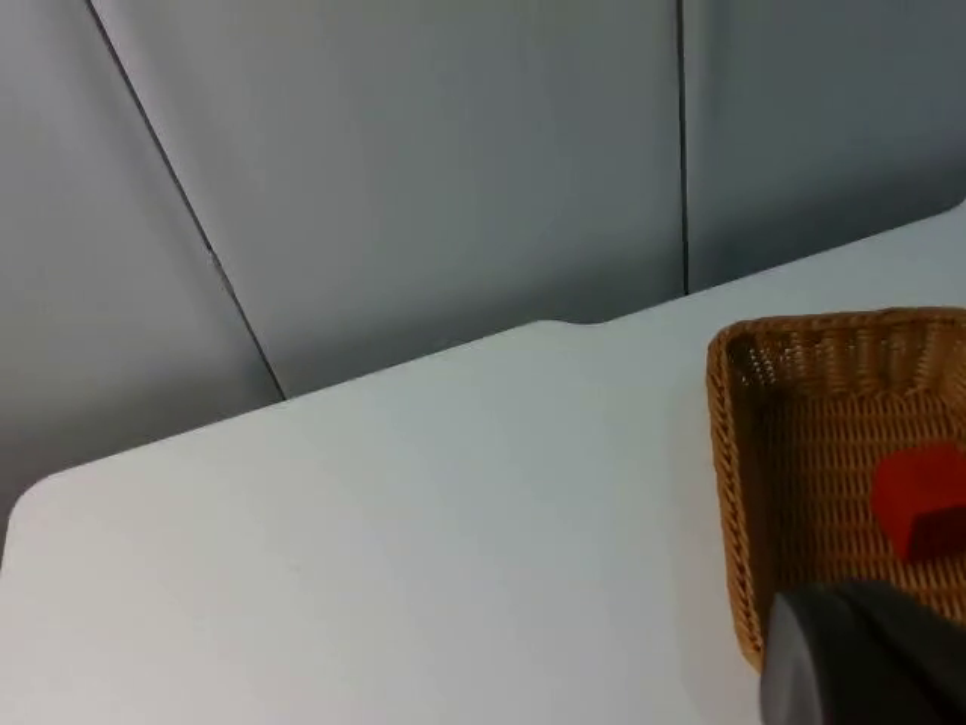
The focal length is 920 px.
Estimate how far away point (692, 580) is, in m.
0.608
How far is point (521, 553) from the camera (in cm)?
65.0
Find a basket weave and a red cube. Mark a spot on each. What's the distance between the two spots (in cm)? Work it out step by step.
Basket weave: at (817, 396), depth ≈ 68.2 cm
Red cube: at (921, 482), depth ≈ 56.4 cm
Difference in the image plane ≈ 5.4 cm
Depth difference = 68.2 − 56.4 = 11.8 cm
Distance = √(difference in the image plane² + depth difference²) = √(5.4² + 11.8²) = 13.0 cm
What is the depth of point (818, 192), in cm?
83.5
